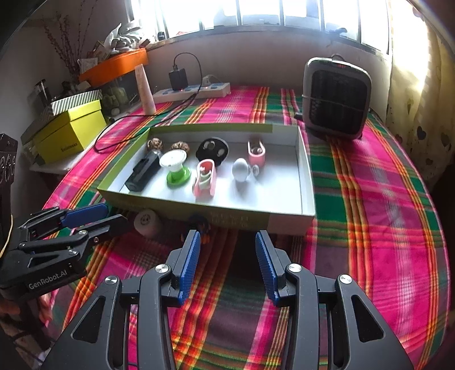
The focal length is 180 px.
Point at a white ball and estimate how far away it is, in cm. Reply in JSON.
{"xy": [241, 168], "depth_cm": 19.1}
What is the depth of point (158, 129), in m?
0.27
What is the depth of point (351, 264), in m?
0.12
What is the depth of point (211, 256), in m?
0.15
